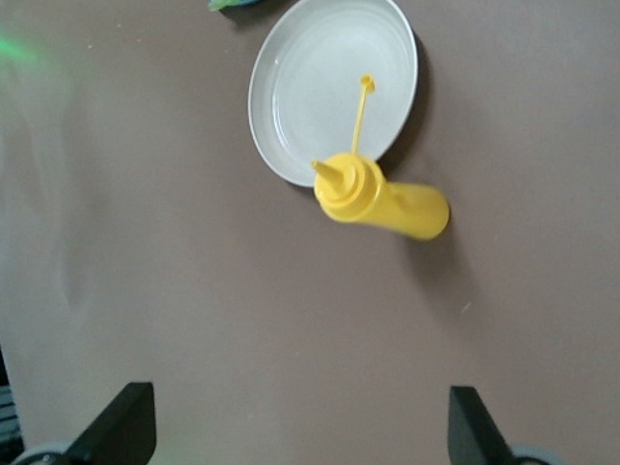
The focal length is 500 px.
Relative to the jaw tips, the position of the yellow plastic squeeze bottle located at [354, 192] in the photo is higher.
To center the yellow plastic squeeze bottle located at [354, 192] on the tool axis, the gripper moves 2 centimeters to the right and 5 centimeters up.
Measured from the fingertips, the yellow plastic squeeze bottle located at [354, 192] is 19 centimeters away.
